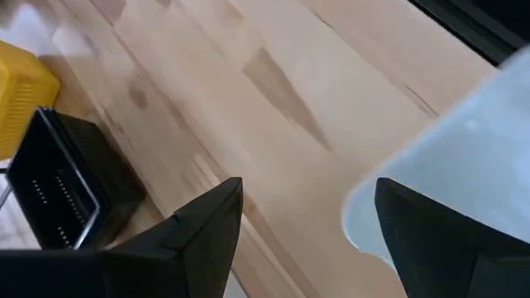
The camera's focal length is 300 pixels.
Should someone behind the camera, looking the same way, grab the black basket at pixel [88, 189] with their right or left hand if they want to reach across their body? Right.
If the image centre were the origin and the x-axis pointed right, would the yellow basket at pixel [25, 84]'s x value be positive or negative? Negative.
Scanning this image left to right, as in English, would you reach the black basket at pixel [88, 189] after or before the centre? Before.
